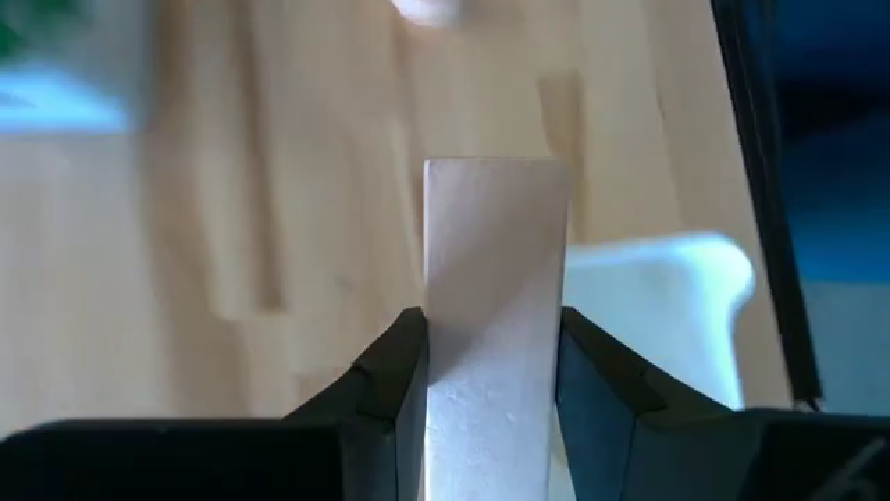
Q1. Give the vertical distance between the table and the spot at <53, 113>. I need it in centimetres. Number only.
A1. 1.7

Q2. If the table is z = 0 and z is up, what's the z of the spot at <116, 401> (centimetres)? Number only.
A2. 0.0

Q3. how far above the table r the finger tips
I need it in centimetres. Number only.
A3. 18.5

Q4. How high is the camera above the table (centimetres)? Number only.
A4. 29.5

